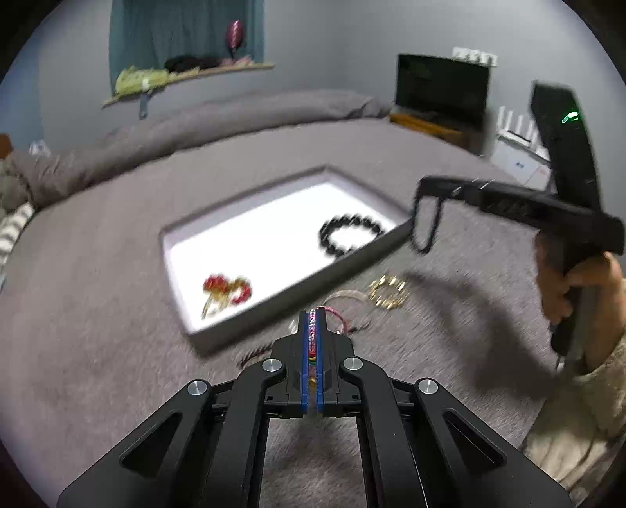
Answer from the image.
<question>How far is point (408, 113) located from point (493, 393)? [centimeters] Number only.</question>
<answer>177.2</answer>
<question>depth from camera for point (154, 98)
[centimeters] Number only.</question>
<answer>134.1</answer>
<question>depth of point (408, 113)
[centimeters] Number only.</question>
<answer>139.0</answer>
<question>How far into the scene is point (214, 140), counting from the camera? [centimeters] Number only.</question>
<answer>67.3</answer>
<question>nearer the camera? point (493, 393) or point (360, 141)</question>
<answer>point (493, 393)</answer>
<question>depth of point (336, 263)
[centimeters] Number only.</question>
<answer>22.6</answer>
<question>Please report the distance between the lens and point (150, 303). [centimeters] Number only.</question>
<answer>22.5</answer>
